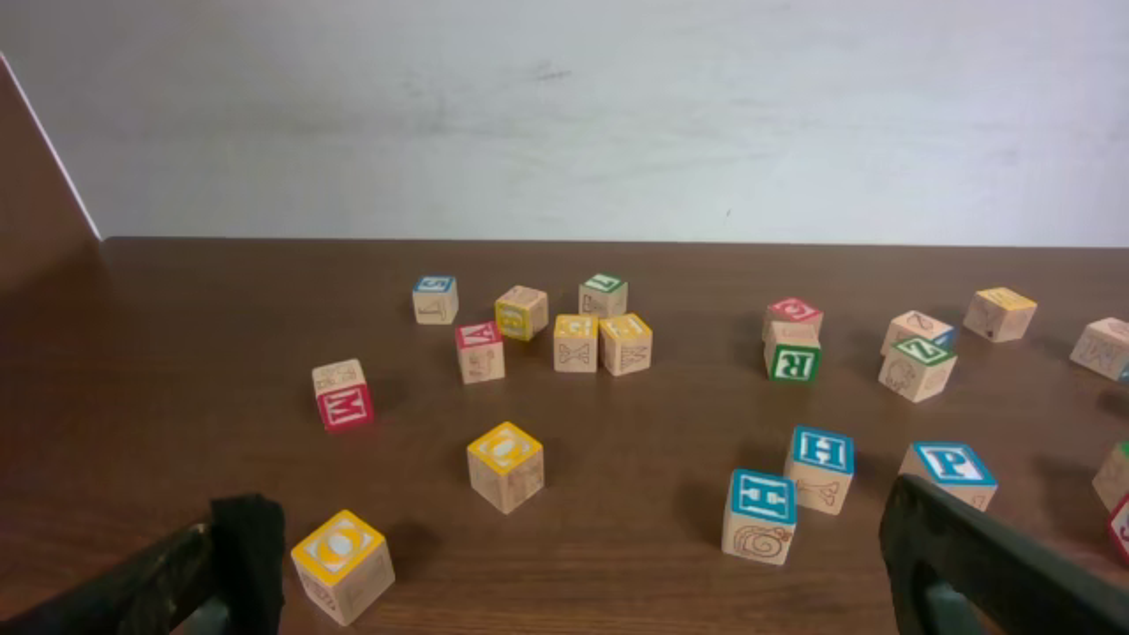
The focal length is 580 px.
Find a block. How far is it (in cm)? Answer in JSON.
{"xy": [343, 561], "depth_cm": 24.7}
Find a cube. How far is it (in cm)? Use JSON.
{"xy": [759, 526], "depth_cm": 26.8}
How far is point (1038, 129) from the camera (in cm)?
54.4
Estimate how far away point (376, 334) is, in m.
0.466
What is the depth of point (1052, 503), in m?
0.309
